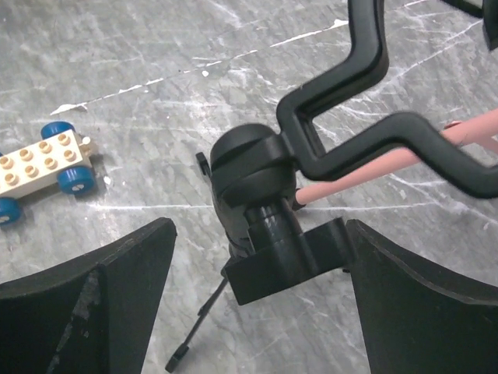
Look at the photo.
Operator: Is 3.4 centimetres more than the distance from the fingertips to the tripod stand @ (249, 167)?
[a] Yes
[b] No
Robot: b
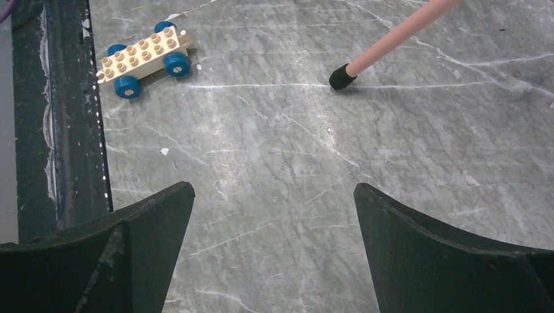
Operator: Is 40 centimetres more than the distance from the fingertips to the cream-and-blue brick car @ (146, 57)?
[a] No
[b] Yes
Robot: b
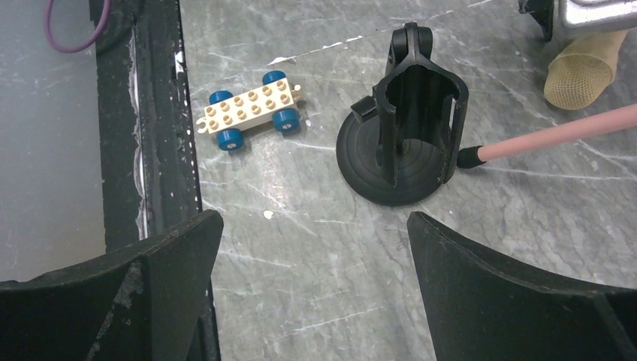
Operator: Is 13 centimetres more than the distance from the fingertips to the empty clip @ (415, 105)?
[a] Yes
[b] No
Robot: a
